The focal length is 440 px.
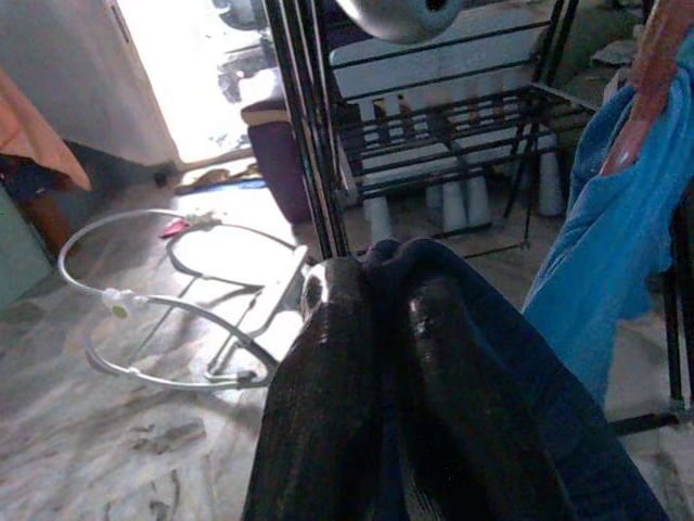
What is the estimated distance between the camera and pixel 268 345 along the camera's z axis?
1.093m

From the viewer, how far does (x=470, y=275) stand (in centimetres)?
8.8

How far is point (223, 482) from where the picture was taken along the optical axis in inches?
34.18

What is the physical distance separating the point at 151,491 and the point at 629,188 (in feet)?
3.271

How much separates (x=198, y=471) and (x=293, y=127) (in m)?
0.709

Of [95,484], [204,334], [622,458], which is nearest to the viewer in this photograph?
[622,458]

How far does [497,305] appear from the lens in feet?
0.305

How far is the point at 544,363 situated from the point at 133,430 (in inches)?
44.03

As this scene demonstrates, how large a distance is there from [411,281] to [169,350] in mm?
1257

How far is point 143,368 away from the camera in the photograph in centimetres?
116.2

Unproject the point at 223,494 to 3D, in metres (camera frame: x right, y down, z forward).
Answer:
(-0.246, 0.452, 0.848)

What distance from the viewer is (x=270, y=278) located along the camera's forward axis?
1397mm

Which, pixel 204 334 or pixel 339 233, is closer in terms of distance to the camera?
pixel 339 233

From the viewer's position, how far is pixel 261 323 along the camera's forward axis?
96.4cm

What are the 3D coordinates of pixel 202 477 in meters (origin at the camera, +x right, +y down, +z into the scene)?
(-0.300, 0.436, 0.884)

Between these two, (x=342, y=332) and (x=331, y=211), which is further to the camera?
(x=331, y=211)

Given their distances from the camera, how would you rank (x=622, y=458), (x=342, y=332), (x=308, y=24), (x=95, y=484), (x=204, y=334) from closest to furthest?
(x=342, y=332) → (x=622, y=458) → (x=308, y=24) → (x=95, y=484) → (x=204, y=334)

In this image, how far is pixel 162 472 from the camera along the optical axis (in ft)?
2.978

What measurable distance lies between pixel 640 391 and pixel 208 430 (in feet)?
2.980

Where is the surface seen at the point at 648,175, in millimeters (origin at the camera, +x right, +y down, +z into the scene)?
(123, -35, 181)

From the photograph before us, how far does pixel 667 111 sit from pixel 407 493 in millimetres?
176

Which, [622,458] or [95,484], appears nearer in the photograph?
[622,458]

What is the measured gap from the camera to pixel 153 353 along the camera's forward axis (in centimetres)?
120.7
